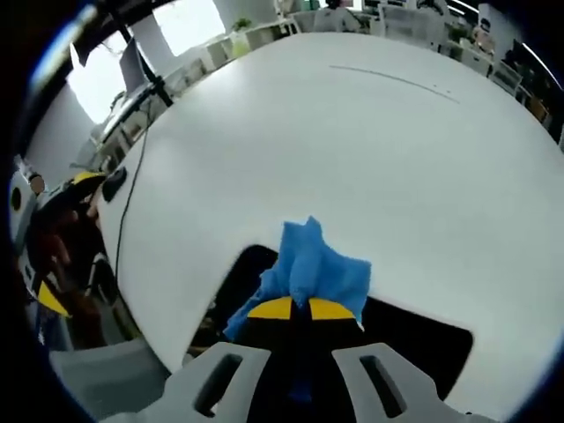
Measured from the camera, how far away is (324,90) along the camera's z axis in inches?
10.19

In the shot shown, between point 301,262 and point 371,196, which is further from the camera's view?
point 371,196

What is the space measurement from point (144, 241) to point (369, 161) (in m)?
0.30

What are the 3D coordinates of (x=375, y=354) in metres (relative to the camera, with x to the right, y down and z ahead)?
(0.031, 0.051, 0.048)

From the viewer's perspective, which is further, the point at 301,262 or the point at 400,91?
the point at 400,91

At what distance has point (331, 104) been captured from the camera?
0.23 m

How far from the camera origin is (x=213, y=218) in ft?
0.61

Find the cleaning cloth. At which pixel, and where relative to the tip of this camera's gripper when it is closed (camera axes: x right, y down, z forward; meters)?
(314, 264), offset (0.004, -0.024, -0.013)

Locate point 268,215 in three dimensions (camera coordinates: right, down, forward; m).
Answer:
(-0.021, 0.000, 0.172)

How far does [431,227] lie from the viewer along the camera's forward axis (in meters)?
0.13

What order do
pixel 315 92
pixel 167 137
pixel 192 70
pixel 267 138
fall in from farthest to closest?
pixel 192 70 → pixel 167 137 → pixel 315 92 → pixel 267 138

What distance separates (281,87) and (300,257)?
0.32 meters

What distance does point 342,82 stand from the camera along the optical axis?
266 millimetres

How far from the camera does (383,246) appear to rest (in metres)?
0.14

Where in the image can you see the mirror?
(423, 339)

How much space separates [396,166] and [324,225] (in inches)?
3.96

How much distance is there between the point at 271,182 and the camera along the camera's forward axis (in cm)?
18.8

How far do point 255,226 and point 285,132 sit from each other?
0.426 ft

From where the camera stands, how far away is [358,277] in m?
0.10
